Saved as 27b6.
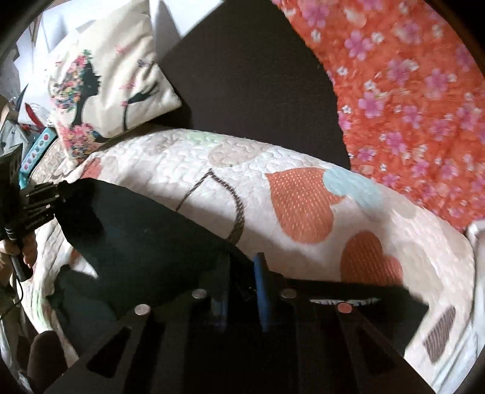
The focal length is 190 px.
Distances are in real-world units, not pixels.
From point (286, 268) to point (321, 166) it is sixteen centimetres.
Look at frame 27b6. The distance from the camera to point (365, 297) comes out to twelve centimetres.
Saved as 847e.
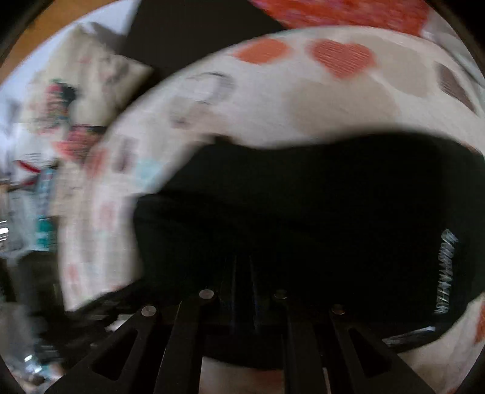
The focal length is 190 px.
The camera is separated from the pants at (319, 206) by thirteen centimetres.
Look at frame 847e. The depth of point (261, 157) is sixteen centimetres.
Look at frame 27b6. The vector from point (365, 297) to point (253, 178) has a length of nineteen centimetres.
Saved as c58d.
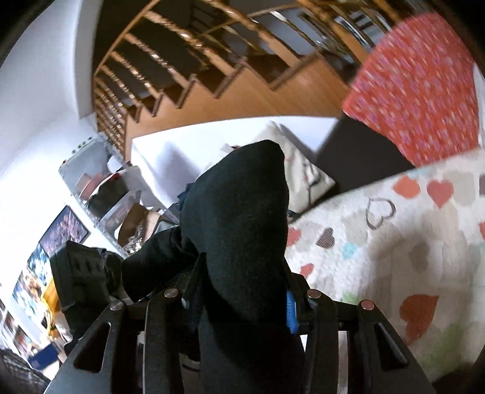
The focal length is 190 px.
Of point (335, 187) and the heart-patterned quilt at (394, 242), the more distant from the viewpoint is point (335, 187).
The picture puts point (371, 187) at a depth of fifty-two centimetres.
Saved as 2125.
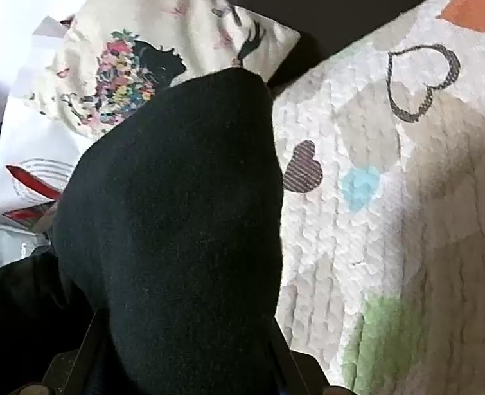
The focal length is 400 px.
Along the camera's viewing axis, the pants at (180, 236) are ten centimetres out.
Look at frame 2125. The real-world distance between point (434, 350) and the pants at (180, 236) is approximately twenty-six centimetres.
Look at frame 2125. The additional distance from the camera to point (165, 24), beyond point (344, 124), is ten centimetres.
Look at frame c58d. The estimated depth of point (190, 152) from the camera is one hundred twenty-four centimetres.
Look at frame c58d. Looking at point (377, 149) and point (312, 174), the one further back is point (312, 174).
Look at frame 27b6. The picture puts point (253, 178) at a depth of twenty-five centimetres.
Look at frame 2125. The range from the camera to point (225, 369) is nine centimetres.
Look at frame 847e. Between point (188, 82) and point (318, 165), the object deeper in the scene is point (188, 82).
